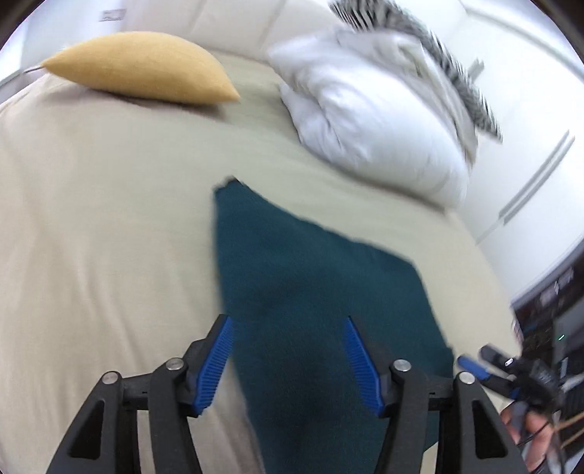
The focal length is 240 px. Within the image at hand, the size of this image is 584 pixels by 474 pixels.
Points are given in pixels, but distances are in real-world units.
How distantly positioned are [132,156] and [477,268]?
898 mm

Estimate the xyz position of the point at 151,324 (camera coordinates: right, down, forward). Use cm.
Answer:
(-9.0, 5.4, 12.3)

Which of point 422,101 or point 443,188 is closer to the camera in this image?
point 422,101

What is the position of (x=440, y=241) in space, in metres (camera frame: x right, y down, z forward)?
(0.361, 0.004, 0.490)

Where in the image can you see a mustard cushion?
(140, 69)

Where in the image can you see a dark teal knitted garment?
[317, 294]

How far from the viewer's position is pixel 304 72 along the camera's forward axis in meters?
0.431

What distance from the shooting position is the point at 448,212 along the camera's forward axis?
77.8 centimetres

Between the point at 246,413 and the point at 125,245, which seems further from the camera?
the point at 125,245

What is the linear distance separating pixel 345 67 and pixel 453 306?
0.491 m

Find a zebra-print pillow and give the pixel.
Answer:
[389,15]

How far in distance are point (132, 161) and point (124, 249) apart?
12.0cm

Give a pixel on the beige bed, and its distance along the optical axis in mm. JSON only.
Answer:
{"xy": [94, 241], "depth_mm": 133}

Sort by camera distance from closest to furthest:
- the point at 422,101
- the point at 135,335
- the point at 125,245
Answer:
the point at 135,335, the point at 125,245, the point at 422,101

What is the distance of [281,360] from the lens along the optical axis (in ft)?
0.381

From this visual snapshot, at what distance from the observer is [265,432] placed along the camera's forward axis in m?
0.092

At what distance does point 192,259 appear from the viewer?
0.170m

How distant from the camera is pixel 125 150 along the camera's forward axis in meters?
0.208

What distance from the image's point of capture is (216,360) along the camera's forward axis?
0.073 metres

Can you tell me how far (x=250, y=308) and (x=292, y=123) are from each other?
0.516 m

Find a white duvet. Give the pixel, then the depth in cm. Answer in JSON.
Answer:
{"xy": [375, 118], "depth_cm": 34.3}

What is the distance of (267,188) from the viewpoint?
0.281m
